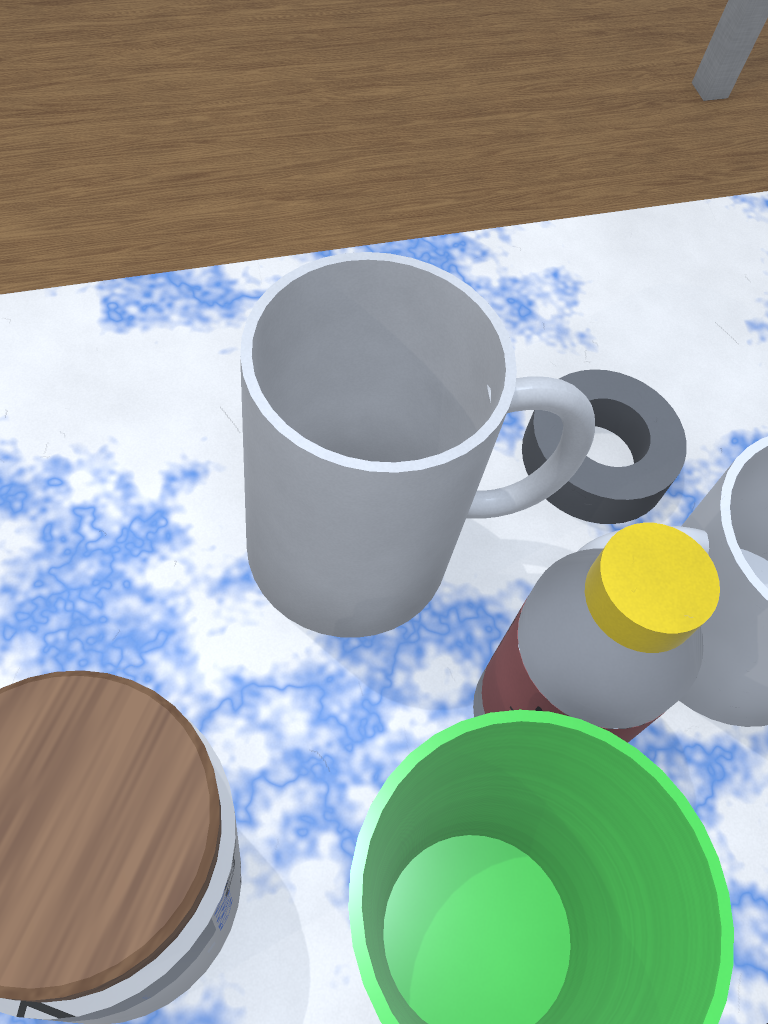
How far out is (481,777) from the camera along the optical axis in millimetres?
262

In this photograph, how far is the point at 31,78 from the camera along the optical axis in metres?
1.59

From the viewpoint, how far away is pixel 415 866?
291mm

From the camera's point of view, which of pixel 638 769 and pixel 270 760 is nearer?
pixel 638 769

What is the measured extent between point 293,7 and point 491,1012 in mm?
1868

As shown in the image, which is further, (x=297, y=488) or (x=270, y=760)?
(x=270, y=760)

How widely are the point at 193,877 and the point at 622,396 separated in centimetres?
25.4

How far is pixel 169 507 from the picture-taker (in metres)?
0.35

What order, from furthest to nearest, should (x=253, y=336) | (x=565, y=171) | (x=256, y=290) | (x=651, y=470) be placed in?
(x=565, y=171) > (x=256, y=290) > (x=651, y=470) > (x=253, y=336)

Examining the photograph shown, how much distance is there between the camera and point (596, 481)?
35.1cm

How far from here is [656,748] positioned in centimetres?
32.3

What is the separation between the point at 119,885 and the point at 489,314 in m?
0.17

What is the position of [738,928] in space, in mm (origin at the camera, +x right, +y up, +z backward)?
(112, -132, -297)

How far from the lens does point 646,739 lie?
0.32 m

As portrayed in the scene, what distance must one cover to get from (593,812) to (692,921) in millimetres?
39

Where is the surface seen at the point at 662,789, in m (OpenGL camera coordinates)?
(0.069, -0.069, -0.234)

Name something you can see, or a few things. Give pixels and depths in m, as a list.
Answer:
- mug [379,398]: 0.326 m
- bottle [608,633]: 0.233 m

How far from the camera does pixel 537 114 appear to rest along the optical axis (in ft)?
5.57
